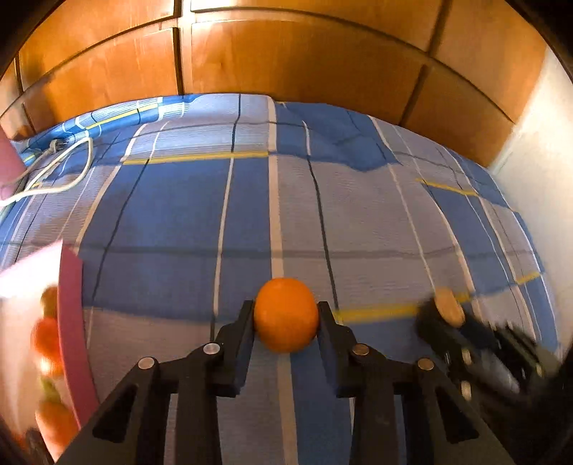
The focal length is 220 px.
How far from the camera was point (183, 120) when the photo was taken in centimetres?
22.2

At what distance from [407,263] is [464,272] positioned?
0.063m

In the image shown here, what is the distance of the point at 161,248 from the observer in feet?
0.466

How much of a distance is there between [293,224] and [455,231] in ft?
0.629

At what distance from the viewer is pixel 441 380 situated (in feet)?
0.167

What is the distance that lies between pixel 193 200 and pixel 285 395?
159 mm

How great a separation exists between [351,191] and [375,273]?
8.3cm

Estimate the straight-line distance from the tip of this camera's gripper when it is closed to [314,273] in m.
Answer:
0.034

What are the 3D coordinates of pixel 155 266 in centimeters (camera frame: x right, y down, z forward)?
(-9.0, 1.2, 13.4)

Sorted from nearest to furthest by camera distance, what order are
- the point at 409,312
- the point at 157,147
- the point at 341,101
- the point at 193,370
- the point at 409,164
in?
1. the point at 193,370
2. the point at 409,312
3. the point at 157,147
4. the point at 409,164
5. the point at 341,101

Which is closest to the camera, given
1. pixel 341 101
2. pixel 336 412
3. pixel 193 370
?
pixel 193 370

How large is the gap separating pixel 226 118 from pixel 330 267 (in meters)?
0.209

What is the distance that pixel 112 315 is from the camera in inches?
4.26

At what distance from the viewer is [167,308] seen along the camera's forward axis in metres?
0.121

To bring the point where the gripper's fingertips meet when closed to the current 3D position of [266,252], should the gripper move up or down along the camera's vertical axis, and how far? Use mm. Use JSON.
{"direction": "up", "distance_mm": 32}

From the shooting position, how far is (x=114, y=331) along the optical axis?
103 mm

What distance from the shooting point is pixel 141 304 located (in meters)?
0.118

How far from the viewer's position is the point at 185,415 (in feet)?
0.142

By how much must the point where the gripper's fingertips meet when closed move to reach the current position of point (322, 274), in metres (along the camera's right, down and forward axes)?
(0.026, -0.017, 0.019)

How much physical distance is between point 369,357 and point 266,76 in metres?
0.351

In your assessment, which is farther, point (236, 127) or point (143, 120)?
point (143, 120)

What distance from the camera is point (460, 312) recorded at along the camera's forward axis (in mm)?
120

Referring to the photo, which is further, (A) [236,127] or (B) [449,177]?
(B) [449,177]

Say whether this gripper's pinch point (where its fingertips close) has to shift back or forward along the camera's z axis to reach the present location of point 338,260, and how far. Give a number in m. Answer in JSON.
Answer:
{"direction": "forward", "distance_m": 0.027}

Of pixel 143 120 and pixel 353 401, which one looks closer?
pixel 353 401

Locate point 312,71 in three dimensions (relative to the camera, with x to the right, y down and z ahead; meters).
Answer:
(0.041, -0.266, 0.247)

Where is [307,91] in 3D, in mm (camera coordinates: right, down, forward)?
(35, -246, 277)
